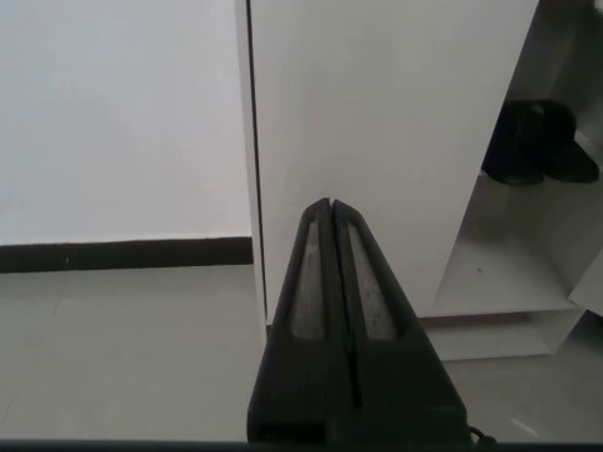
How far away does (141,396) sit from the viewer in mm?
654

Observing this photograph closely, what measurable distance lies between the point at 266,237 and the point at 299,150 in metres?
0.114

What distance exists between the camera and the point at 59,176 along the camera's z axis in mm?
702

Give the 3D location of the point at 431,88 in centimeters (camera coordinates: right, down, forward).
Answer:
(11.8, -12.5, 37.6)

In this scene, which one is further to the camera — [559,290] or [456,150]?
[559,290]

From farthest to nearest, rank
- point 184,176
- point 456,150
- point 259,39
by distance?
point 184,176 → point 456,150 → point 259,39

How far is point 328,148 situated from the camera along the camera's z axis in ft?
1.314

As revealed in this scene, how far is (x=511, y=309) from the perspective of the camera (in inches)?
24.65

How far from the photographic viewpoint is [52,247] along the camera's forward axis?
78.5 cm

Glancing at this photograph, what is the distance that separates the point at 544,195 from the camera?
70.6cm

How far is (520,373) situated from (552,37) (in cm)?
54.8

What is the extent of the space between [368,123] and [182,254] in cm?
54.2

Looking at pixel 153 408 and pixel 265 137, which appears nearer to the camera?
pixel 265 137

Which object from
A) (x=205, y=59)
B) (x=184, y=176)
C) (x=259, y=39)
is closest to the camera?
(x=259, y=39)

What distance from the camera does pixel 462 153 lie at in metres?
0.429

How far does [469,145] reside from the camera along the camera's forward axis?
16.62 inches

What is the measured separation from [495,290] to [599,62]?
35.8 centimetres

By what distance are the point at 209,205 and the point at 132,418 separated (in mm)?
374

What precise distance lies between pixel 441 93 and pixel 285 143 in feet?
0.495

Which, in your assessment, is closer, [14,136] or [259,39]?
[259,39]

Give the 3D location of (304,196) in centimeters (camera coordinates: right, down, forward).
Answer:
(0.3, -3.1, 43.3)

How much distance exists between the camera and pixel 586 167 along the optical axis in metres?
0.516

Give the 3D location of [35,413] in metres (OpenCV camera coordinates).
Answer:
(-0.419, 0.296, 0.635)
